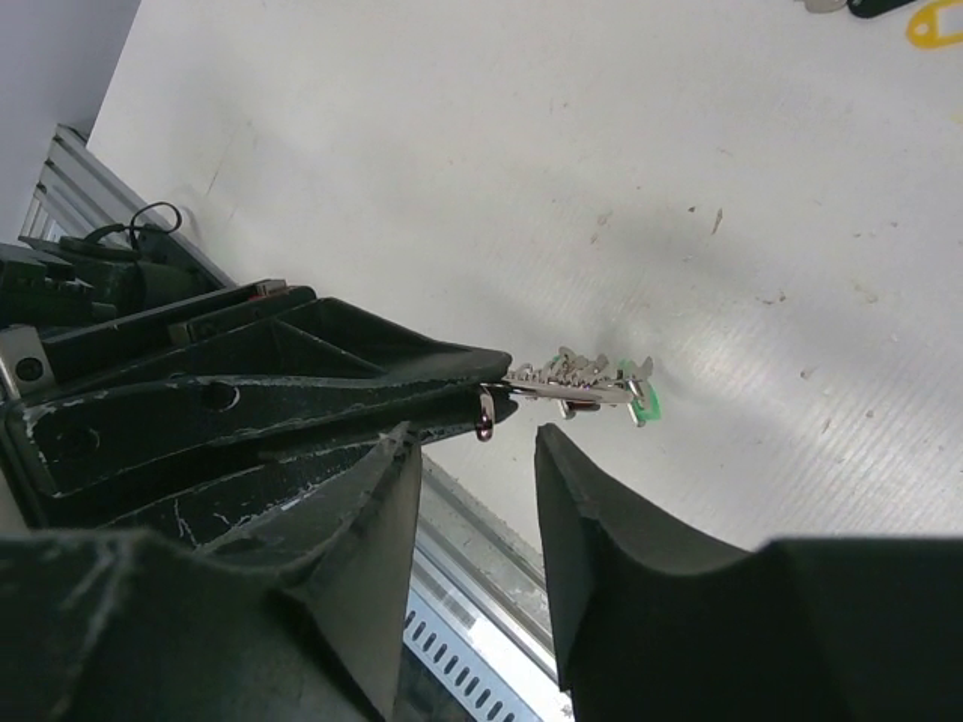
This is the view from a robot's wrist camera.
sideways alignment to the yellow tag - 23 cm right.
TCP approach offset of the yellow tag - 24 cm.
